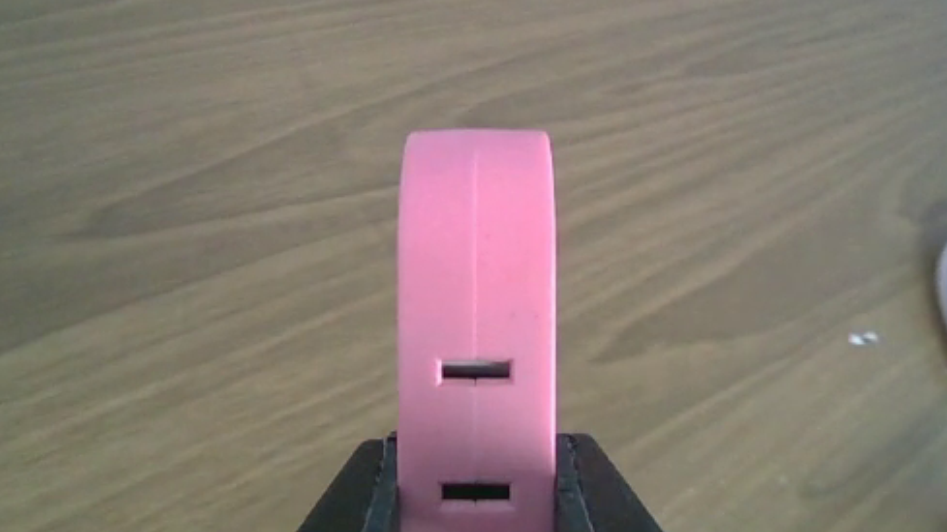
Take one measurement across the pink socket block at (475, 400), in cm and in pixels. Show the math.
Real size ≈ 1.6 cm
Edge pixels: (399, 400), (554, 400)
Size in the image = 554 - 399 = 155 px
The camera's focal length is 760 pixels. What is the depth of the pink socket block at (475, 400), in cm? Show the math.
Distance from the camera = focal length · real size / size in the image = 760 · 1.6 / 155 = 7.8 cm
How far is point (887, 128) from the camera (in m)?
0.375
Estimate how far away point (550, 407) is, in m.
0.078
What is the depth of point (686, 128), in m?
0.310
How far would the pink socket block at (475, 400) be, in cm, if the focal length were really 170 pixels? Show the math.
Distance from the camera = focal length · real size / size in the image = 170 · 1.6 / 155 = 1.8 cm
